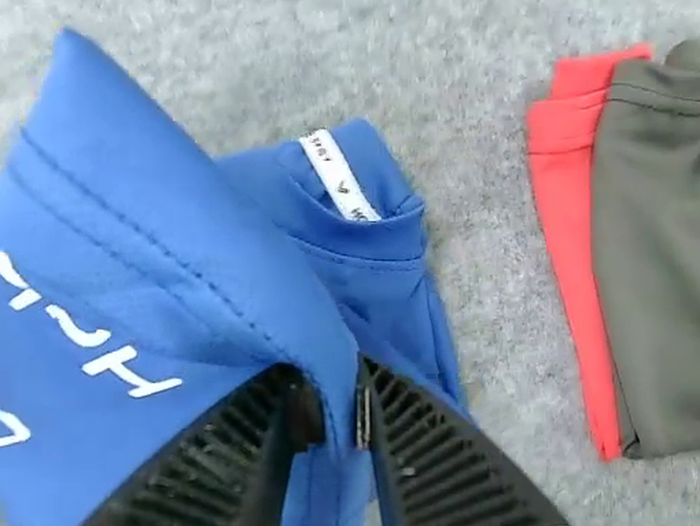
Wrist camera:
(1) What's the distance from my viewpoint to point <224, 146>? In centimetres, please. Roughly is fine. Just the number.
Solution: 27
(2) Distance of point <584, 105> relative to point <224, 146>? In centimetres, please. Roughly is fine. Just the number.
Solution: 16
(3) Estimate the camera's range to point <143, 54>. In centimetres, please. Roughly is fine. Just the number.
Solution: 27
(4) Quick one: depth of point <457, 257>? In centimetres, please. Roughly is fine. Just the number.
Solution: 28
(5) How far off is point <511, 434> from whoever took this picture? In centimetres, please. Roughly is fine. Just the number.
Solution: 27
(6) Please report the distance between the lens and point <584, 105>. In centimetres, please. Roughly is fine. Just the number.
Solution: 27
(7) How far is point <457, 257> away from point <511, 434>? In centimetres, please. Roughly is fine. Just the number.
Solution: 8
